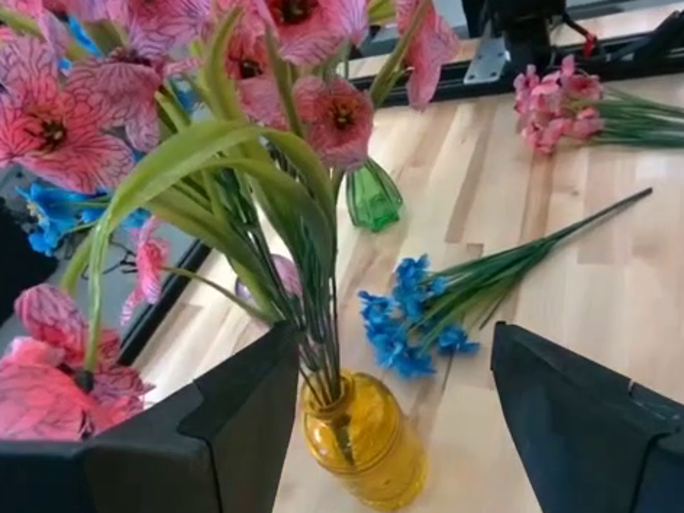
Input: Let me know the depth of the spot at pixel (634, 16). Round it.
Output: Approx. 25 inches
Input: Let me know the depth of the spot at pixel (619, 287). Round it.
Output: Approx. 15 inches
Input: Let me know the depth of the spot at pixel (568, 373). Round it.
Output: Approx. 3 inches
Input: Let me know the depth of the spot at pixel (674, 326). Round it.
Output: Approx. 14 inches
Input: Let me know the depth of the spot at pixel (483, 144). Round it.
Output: Approx. 23 inches
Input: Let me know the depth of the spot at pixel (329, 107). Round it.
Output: Approx. 6 inches
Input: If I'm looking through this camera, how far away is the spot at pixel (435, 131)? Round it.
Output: Approx. 25 inches
